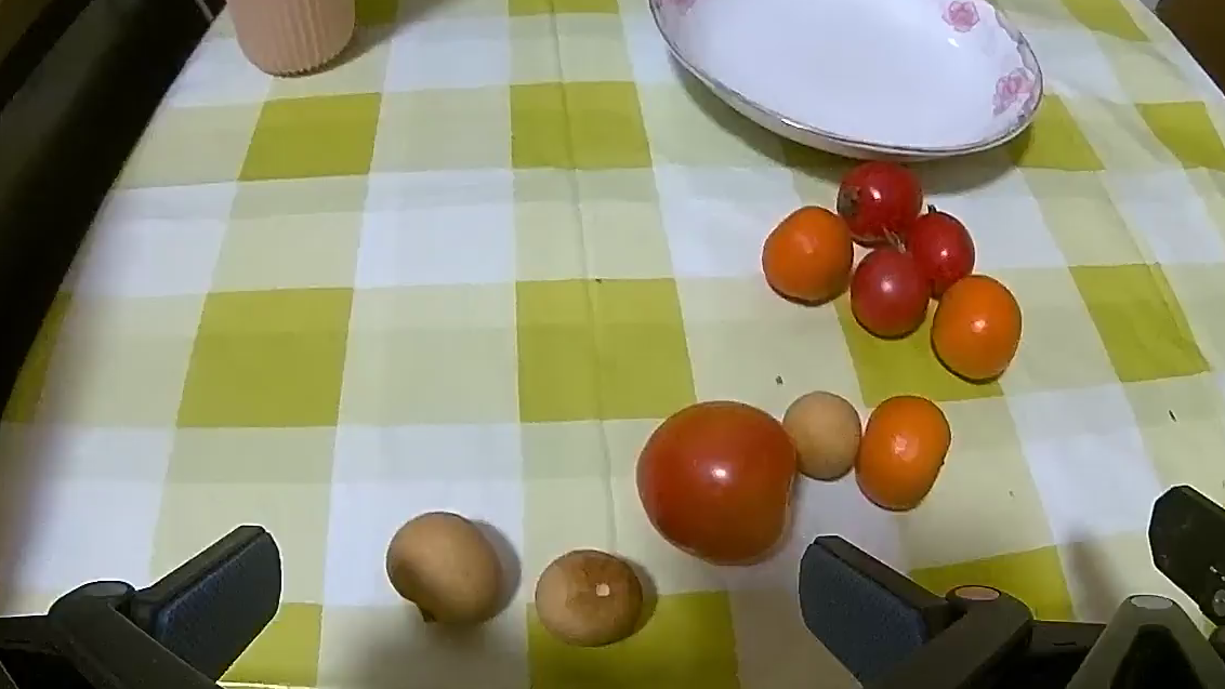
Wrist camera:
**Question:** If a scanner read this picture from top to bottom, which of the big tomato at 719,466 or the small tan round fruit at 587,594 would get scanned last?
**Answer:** the small tan round fruit

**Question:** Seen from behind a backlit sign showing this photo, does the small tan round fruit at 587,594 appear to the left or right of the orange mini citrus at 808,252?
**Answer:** right

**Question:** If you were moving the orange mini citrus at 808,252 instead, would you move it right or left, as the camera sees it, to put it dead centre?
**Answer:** left

